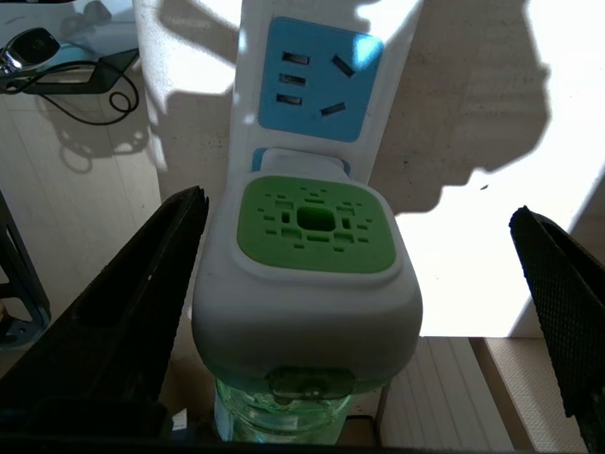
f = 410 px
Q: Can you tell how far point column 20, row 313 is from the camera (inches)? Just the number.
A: 15.7
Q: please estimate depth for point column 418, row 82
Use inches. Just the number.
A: 6.1
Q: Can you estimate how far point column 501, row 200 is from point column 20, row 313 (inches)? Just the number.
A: 17.0
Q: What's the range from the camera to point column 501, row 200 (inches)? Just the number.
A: 7.4
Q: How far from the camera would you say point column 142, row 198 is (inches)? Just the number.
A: 44.3
